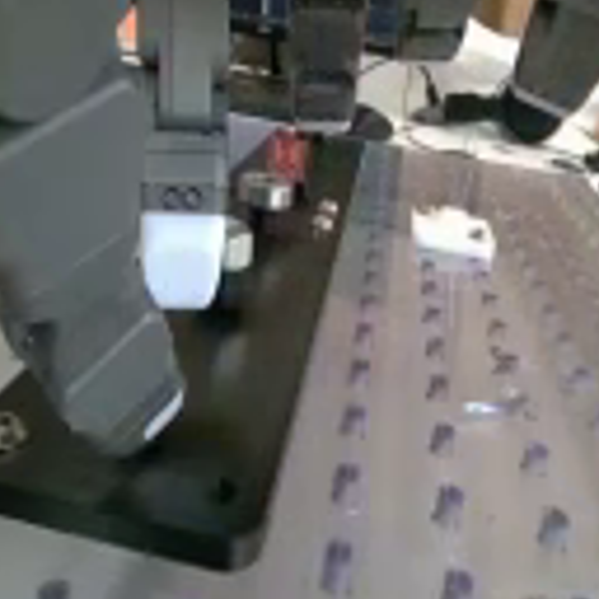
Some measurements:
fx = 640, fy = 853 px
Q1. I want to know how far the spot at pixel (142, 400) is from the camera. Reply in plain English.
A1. The range from the camera to the spot at pixel (142, 400) is 109mm.

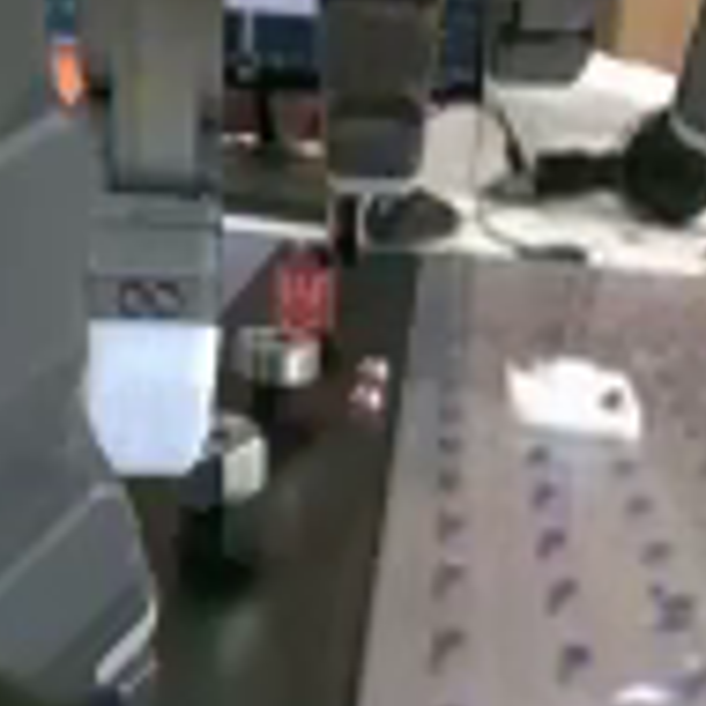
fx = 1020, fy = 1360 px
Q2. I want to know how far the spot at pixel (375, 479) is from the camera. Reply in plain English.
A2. The range from the camera to the spot at pixel (375, 479) is 247mm.

